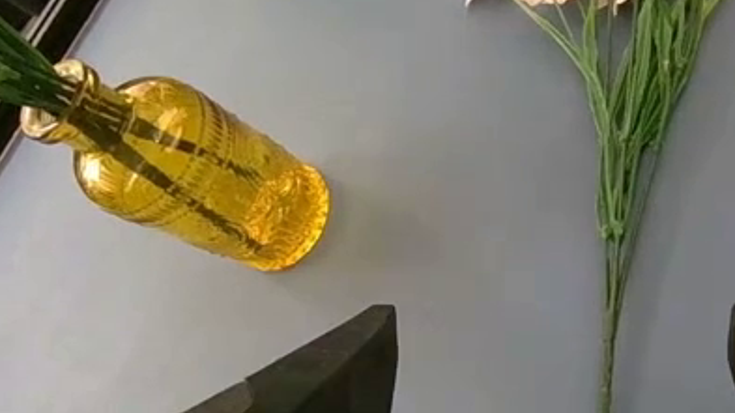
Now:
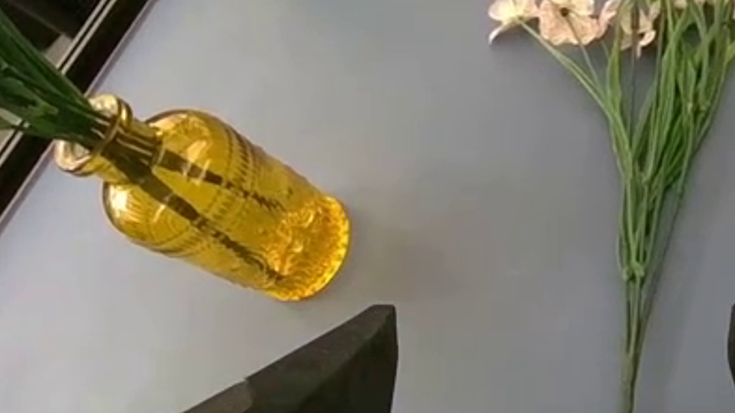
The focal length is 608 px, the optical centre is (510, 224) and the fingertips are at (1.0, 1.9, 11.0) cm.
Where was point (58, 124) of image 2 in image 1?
[22, 89]
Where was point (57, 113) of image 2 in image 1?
[19, 77]
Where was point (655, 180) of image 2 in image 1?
[632, 138]
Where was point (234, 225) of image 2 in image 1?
[210, 193]
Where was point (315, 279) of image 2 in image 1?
[295, 248]
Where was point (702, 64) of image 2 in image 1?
[678, 21]
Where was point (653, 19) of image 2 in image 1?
out of view
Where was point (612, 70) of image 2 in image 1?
[588, 29]
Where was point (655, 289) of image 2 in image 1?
[634, 248]
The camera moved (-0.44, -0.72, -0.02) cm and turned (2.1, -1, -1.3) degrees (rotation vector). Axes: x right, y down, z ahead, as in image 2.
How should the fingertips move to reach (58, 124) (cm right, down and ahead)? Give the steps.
Same point in image 1: (22, 89)
Lens distortion: small
With the camera's turn undone = (22, 89) rotated by (-2.1, 1, 1.3) degrees = (46, 103)
Disparity in y = 103 - 124 = -21 px
Pixels from centre = 103 - 224 = -121 px
Depth = (focal length · move down - pixels from centre · move ahead) / disparity = (608 · (-0.72) - (-121) · (-0.02)) / (-21) = (-437.76 - 2.42) / (-21) = -440.18 / (-21) = 21.0 cm
Right of the camera ≈ -15.8 cm
Down from the camera ≈ -3.5 cm
Offset = (right, down, depth) - fingertips = (-15.8, -3.5, 21.0) - (1.0, 1.9, 11.0) = (-16.8, -5.4, 10.0) cm
Between the fingers? no
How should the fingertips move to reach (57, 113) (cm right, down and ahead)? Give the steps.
Same point in image 1: (19, 77)
Lens distortion: small
With the camera's turn undone = (19, 77) rotated by (-2.1, 1, 1.3) degrees = (43, 92)
Disparity in y = 92 - 113 = -21 px
Pixels from centre = 92 - 224 = -132 px
Depth = (focal length · move down - pixels from centre · move ahead) / disparity = (608 · (-0.72) - (-132) · (-0.02)) / (-21) = (-437.76 - 2.64) / (-21) = -440.4 / (-21) = 21.0 cm
Right of the camera ≈ -15.9 cm
Down from the camera ≈ -3.9 cm
Offset = (right, down, depth) - fingertips = (-15.9, -3.9, 21.0) - (1.0, 1.9, 11.0) = (-16.9, -5.8, 10.0) cm
Between the fingers? no
